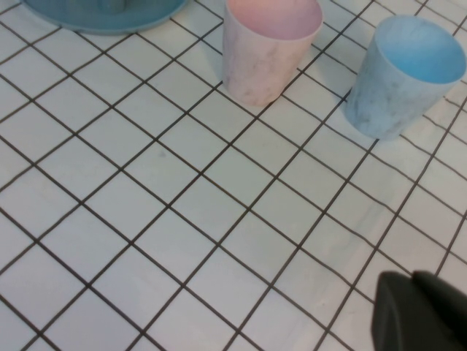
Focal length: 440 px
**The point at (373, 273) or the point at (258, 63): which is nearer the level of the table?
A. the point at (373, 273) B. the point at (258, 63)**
A. the point at (373, 273)

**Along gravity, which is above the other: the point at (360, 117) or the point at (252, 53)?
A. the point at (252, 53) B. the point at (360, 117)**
A. the point at (252, 53)

